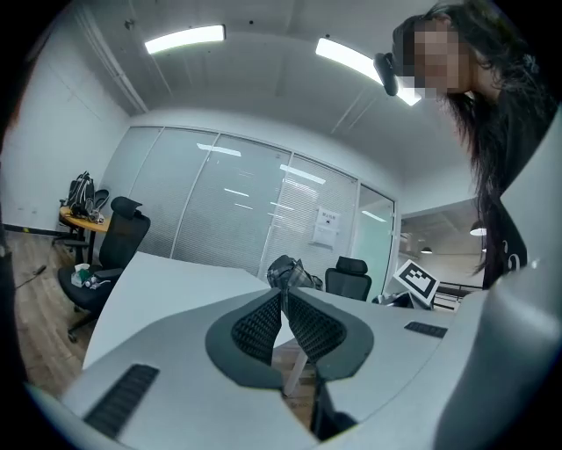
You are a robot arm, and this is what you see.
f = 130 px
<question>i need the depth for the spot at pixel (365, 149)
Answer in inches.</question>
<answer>75.5</answer>
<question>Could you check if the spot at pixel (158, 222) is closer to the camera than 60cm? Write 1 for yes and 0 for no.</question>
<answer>0</answer>
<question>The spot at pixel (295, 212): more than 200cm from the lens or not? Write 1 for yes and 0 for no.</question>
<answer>0</answer>
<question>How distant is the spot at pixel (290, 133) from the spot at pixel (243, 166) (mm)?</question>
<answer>872</answer>
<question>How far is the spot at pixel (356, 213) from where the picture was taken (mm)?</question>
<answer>1727</answer>
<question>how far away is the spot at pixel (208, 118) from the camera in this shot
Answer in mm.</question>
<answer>1515</answer>
